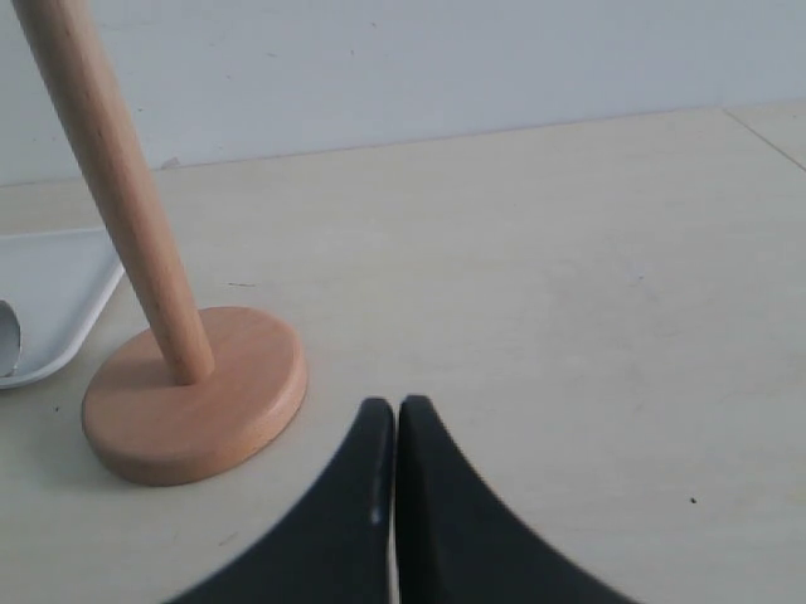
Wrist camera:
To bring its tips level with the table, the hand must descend 7 inches.
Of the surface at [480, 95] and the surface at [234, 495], the surface at [234, 495] is lower.
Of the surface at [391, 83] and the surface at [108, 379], the surface at [108, 379] is lower.
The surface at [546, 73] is 2 inches above the table.
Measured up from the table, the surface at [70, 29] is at 9 inches.
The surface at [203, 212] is 0 inches above the table.
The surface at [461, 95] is 2 inches above the table.
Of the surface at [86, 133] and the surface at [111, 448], the surface at [86, 133] is higher.
